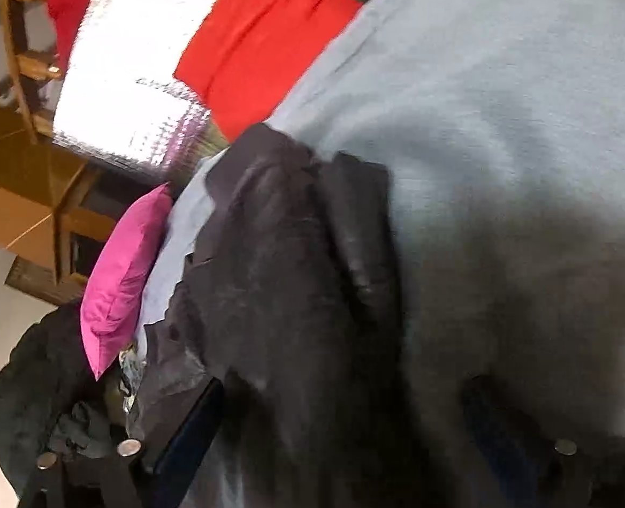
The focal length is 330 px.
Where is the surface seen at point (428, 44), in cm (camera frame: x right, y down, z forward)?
(8.3, -16.1, 20.1)

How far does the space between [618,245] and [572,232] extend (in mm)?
17

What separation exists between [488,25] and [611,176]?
14.5cm

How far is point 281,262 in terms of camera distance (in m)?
0.133

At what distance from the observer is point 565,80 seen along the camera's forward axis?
0.322 feet

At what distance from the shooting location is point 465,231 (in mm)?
116

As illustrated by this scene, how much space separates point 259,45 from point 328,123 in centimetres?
43.3

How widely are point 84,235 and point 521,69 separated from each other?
45.40 inches

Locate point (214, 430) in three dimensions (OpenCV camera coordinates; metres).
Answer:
(-0.035, 0.060, 0.098)

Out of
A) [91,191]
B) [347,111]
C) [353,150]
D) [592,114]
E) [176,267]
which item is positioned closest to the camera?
[592,114]

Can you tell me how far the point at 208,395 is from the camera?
0.099m

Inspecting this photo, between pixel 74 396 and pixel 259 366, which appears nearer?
pixel 259 366

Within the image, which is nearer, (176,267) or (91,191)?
(176,267)

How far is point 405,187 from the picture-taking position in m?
0.151

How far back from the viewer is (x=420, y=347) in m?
0.114

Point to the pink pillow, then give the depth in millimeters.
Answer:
[122,282], 573 millimeters

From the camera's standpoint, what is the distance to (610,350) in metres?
0.062

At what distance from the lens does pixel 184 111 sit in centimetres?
85.3
